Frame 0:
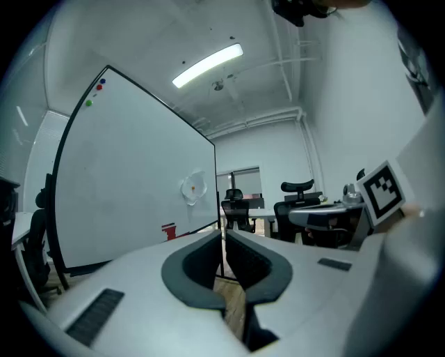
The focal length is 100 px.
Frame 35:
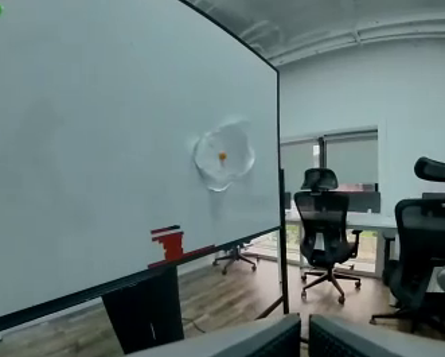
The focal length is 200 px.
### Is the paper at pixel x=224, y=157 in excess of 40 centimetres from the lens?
yes

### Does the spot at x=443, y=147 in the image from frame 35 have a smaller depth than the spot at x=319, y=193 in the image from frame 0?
yes

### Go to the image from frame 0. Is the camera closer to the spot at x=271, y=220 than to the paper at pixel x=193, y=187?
no

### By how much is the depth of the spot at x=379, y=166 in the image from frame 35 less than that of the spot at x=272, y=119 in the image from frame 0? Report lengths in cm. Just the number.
45

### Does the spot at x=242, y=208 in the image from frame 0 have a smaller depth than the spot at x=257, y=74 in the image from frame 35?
no

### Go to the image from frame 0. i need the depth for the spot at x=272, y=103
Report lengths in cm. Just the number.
227

